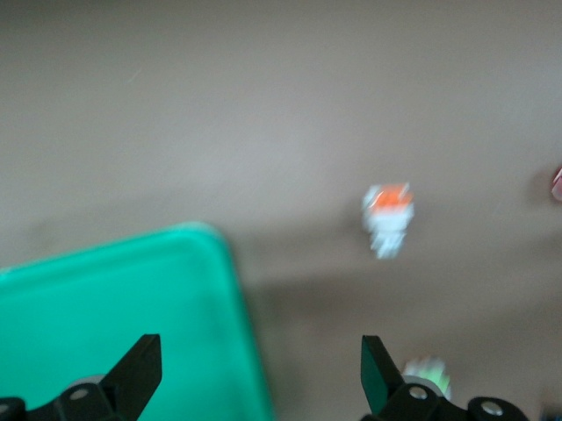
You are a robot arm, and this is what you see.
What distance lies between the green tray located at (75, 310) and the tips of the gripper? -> The gap is 28.6 cm.
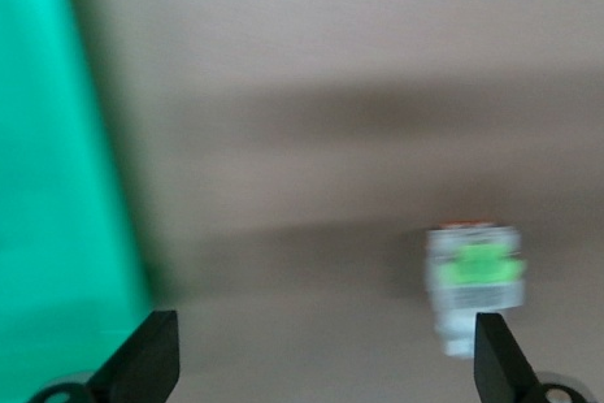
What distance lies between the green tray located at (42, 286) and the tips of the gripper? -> The gap is 18.1 cm.
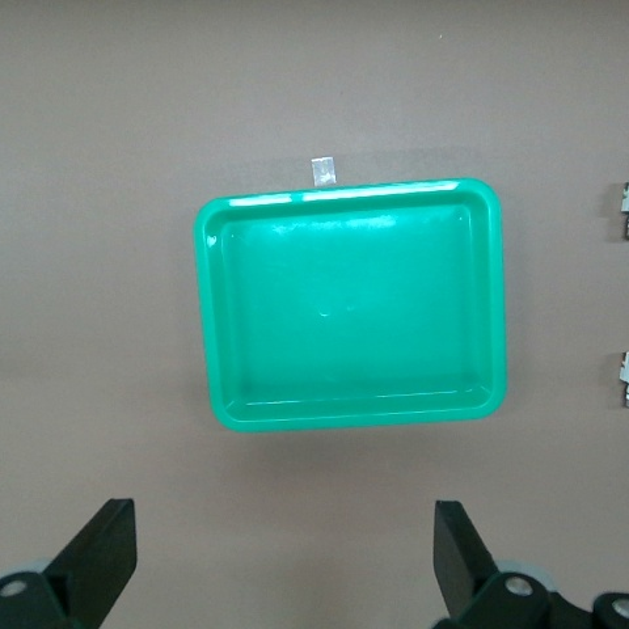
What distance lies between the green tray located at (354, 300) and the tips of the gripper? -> The gap is 43.2 cm.
